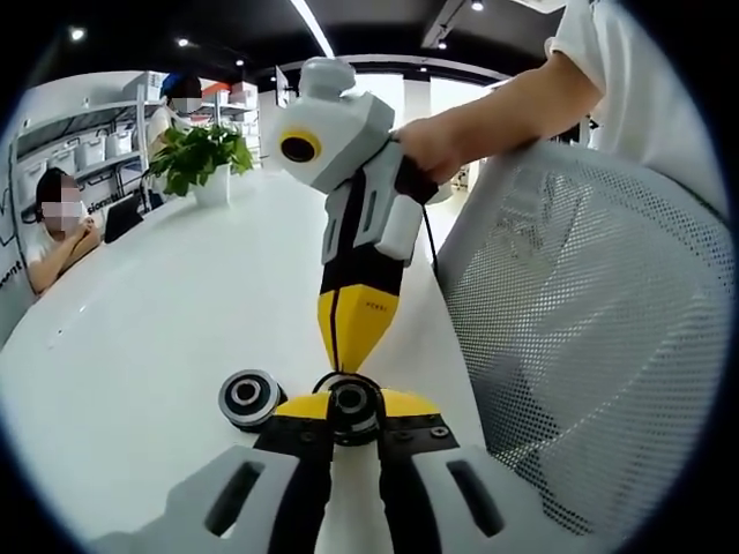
pixel x=200, y=328 vs the wheel seen at x=352, y=396, which is further away pixel x=200, y=328
Estimate the camera's range to pixel x=420, y=331. 8 inches
Which is further into the scene, pixel x=370, y=246 or pixel x=188, y=139? pixel x=188, y=139
How far is the wheel seen at x=352, y=396 away from pixel x=359, y=230? 4 inches
